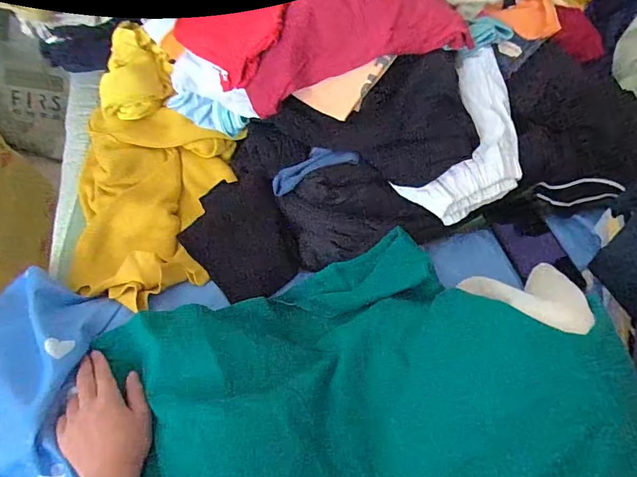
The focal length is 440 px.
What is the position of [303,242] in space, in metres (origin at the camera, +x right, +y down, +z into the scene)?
(-0.021, 0.006, 0.626)

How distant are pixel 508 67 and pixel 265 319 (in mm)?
490

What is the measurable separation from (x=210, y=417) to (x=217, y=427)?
1.4 cm

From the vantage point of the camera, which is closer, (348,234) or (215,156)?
(348,234)

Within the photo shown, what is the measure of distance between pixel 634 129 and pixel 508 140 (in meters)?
0.260

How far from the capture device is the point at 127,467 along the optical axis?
17.00 inches

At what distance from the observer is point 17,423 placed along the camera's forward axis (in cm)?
49.8

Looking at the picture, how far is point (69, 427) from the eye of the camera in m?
0.459

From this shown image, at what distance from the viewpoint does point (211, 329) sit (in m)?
0.540

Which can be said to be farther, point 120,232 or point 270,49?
point 120,232

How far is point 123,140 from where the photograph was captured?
28.92 inches

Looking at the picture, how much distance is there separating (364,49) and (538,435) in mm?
485

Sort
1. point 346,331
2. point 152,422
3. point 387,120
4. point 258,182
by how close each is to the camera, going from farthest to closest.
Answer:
point 258,182 → point 387,120 → point 346,331 → point 152,422

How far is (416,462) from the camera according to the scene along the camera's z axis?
41.2 cm

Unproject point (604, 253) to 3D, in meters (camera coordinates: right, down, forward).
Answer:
(0.358, 0.019, 0.544)

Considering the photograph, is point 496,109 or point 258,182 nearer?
point 496,109

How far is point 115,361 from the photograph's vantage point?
514 mm

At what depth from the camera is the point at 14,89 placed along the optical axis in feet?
3.969

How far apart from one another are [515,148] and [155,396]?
21.27 inches

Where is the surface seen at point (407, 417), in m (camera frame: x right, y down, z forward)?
(0.089, 0.179, 0.435)

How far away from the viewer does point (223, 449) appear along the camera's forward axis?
423 millimetres

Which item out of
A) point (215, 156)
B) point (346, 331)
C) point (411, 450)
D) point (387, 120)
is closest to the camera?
point (411, 450)

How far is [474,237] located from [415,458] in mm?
350
